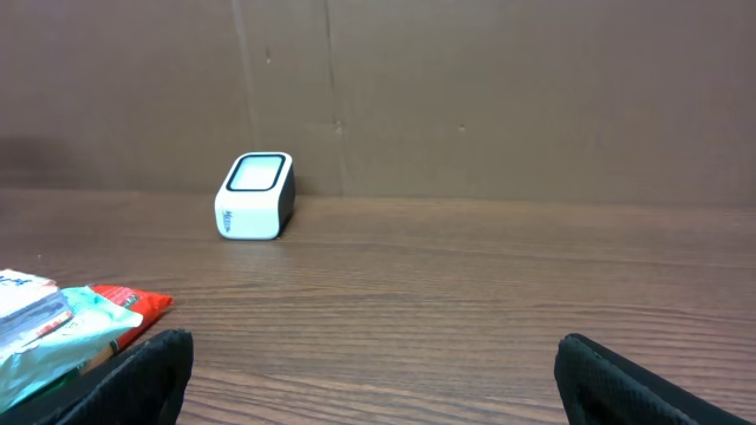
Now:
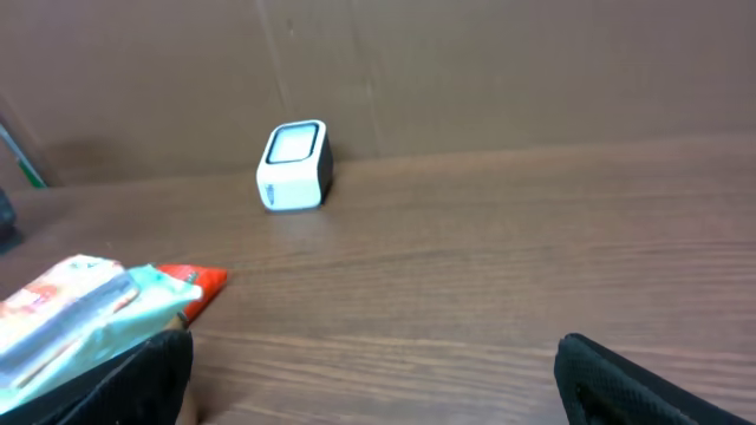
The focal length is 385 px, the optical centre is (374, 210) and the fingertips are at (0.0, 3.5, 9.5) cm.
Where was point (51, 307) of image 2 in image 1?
out of view
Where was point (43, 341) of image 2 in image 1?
out of view
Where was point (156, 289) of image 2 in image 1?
[92, 314]
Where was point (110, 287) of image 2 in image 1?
[39, 308]
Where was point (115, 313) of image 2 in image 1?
[39, 338]
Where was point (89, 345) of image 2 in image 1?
[2, 372]
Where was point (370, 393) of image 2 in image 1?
out of view
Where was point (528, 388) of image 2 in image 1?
out of view
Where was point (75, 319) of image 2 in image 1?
out of view
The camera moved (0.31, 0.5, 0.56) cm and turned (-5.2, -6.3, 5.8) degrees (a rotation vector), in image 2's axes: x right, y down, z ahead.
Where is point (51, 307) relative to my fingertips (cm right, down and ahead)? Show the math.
Same point in image 1: out of view, so can't triangulate
Estimated depth ≈ 21.1 cm
Right of the camera ≈ -18.0 cm
Down from the camera ≈ 5.4 cm
Offset = (right, down, depth) - fingertips = (-18.0, 5.4, 21.1) - (0.0, 3.5, 9.5) = (-18.0, 1.9, 11.6) cm
Between the fingers? no
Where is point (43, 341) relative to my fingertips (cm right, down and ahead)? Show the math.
Same point in image 1: out of view, so can't triangulate
Estimated depth ≈ 20.3 cm
Right of the camera ≈ -17.7 cm
Down from the camera ≈ 7.0 cm
Offset = (right, down, depth) - fingertips = (-17.7, 7.0, 20.3) - (0.0, 3.5, 9.5) = (-17.7, 3.5, 10.8) cm
Between the fingers? no
